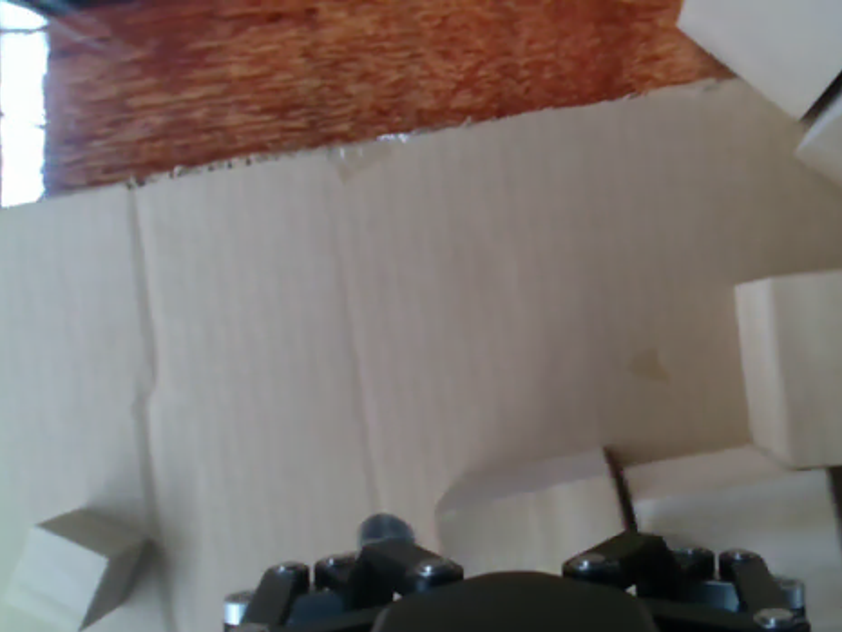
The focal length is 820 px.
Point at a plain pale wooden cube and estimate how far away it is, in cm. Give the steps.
Position in the image: (73, 580)
Endpoints: (23, 547), (128, 592)
Size in pixels = √((128 - 23)² + (592 - 547)²) = 114 px
Actual size ≈ 4.2 cm
Depth = focal length · actual size / size in pixels = 820 · 4.2 / 114 = 30.2 cm
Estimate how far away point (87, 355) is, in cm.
32.6
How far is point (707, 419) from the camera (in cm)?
31.5
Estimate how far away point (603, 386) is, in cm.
31.7
